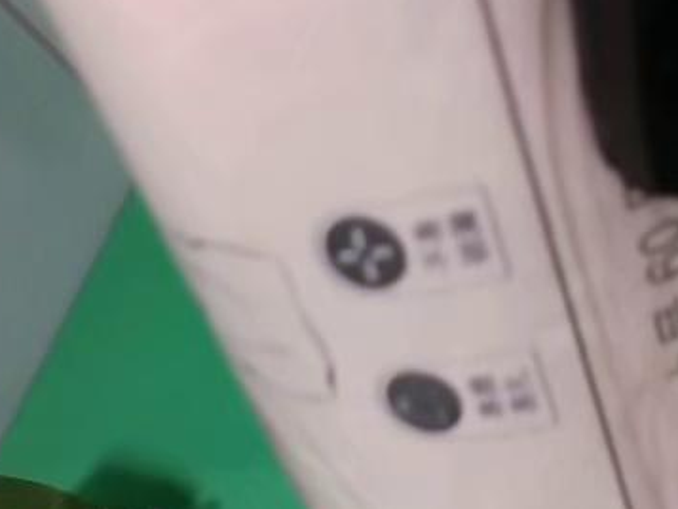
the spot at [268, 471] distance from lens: 43.0 centimeters.
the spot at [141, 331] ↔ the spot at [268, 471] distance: 10.4 centimeters.
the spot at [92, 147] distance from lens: 57.9 centimeters.
